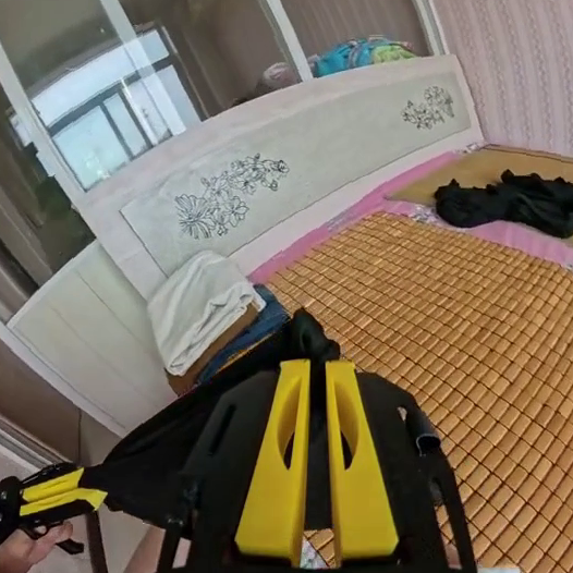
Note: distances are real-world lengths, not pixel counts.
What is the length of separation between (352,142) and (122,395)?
59.90 inches

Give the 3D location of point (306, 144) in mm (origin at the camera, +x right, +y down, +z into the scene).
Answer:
(71, -582, 1198)

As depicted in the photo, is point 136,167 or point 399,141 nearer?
point 136,167

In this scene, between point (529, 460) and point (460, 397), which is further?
point (460, 397)

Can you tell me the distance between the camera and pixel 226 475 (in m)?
0.064

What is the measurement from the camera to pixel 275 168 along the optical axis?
3.828 ft

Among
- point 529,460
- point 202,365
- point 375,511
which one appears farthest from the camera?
point 202,365

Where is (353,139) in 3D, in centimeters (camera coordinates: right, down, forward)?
(27.8, -65.8, 127.8)

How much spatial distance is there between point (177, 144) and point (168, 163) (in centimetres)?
7.6

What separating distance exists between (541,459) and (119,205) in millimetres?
1280

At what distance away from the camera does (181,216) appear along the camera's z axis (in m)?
1.064

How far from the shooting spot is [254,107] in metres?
1.092

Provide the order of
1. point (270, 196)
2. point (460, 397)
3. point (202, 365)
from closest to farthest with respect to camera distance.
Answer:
point (460, 397), point (202, 365), point (270, 196)

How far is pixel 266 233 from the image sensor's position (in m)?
1.207

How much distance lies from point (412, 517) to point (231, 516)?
1.63 inches

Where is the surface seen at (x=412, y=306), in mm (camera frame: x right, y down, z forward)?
(295, 39, 679)

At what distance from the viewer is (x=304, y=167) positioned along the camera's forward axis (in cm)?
121.5

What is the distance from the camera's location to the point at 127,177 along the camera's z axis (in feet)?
3.159

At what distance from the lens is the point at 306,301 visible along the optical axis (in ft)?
2.846

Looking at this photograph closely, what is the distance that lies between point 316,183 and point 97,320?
104.2cm

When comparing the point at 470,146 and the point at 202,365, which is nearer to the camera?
the point at 202,365

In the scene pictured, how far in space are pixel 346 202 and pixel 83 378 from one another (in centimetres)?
138.2

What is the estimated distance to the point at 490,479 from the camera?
0.311 metres
